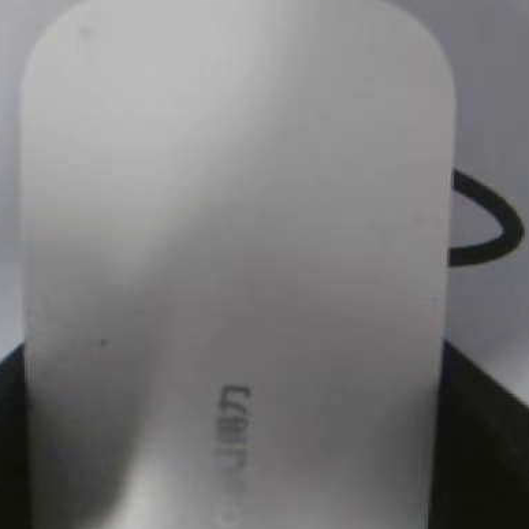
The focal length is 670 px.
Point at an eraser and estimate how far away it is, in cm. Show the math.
Location: (233, 278)
Edge pixels: (25, 290), (444, 290)
Apparent size = 444 - 25 = 419 px
Real size ~ 5.8 cm
Depth = focal length * real size / apparent size = 670 * 5.8 / 419 = 9.3 cm
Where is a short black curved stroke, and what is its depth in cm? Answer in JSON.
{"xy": [513, 227], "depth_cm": 13.6}
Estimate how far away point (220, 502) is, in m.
0.09
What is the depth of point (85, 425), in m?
0.09
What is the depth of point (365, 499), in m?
0.10
